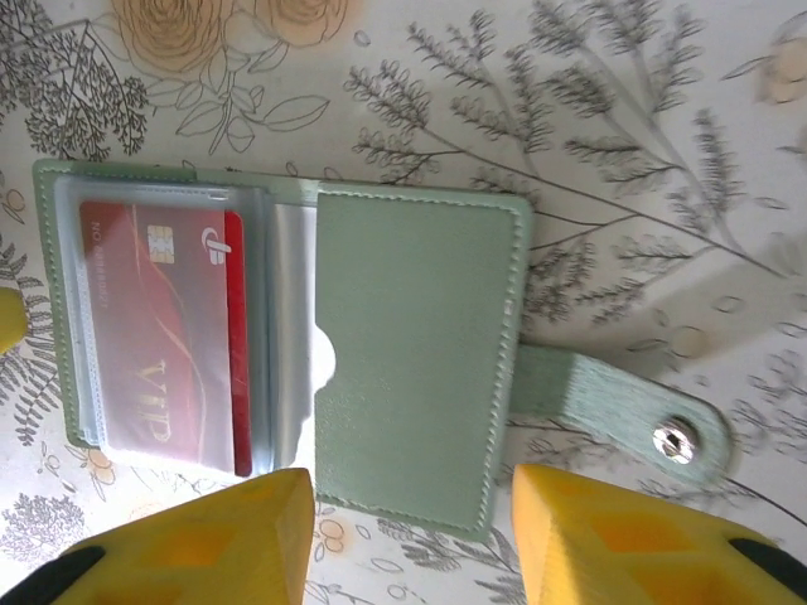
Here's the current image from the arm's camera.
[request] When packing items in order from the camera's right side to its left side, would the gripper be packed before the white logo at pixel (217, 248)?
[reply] yes
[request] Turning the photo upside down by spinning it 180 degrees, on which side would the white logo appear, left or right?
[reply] right
